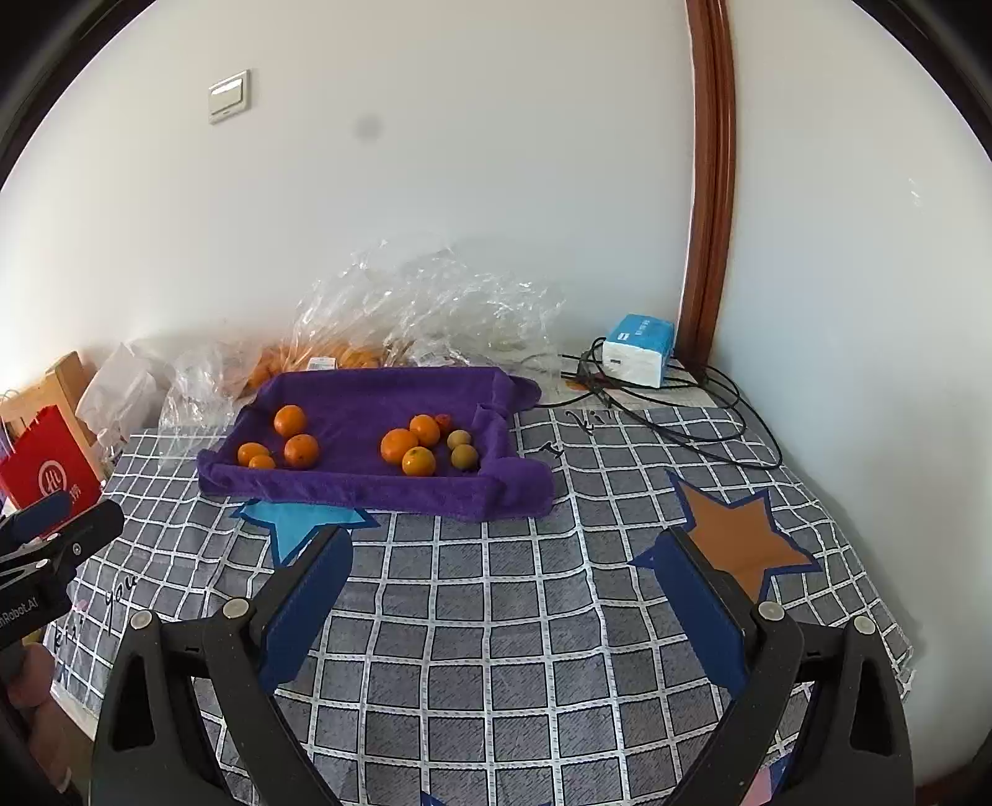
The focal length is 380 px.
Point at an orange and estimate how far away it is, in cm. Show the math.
Location: (397, 440)
Endpoints: (384, 460), (409, 431)
Size in the image = sqrt((409 - 384)^2 + (460 - 431)^2) = 38 px
Real size: about 4.0 cm
Depth = focal length * real size / size in the image = 380 * 4.0 / 38 = 40.0 cm
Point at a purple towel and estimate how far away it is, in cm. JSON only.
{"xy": [353, 407], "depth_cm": 47.9}
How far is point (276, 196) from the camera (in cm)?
45.8
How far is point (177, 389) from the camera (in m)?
0.433
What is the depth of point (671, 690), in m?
0.198
